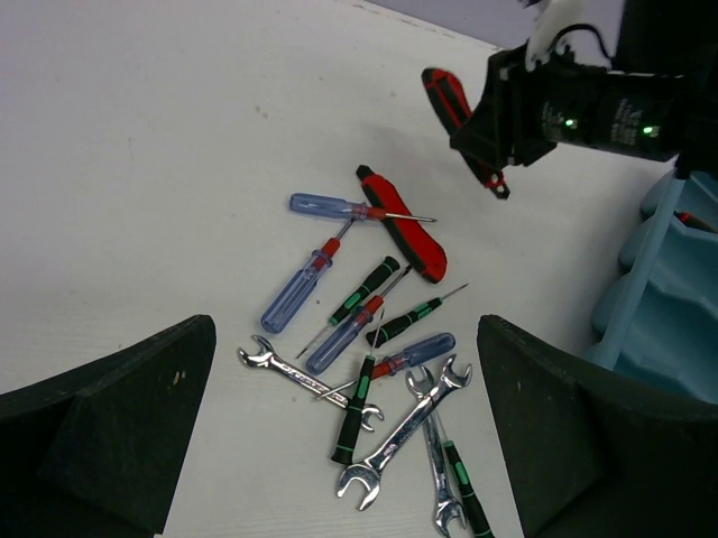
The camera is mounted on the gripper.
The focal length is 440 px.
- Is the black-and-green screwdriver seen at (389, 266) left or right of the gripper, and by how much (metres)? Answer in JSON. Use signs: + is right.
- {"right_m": 0.036}
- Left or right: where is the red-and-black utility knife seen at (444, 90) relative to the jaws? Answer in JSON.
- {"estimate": "right"}
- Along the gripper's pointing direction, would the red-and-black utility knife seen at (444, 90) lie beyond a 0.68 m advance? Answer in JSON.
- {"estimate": false}
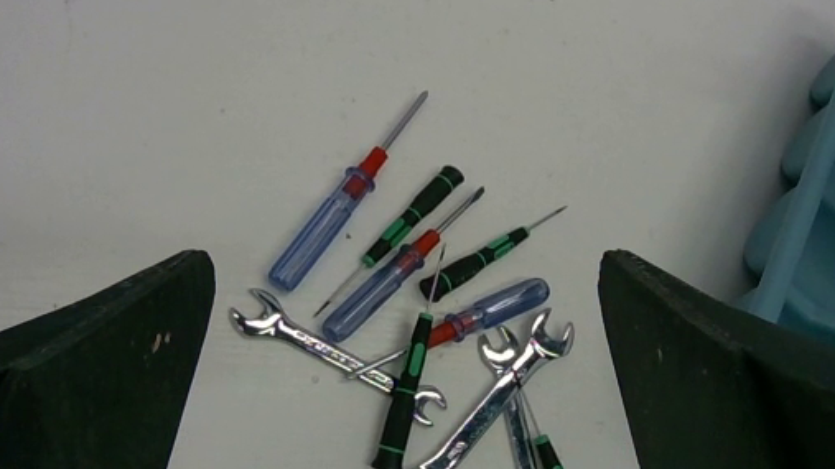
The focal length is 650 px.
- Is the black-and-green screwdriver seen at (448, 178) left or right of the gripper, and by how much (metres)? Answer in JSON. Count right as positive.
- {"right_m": 0.020}
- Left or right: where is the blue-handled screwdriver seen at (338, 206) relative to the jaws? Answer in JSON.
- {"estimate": "left"}
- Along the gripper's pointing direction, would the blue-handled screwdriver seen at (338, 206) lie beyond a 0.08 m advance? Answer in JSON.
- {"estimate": true}
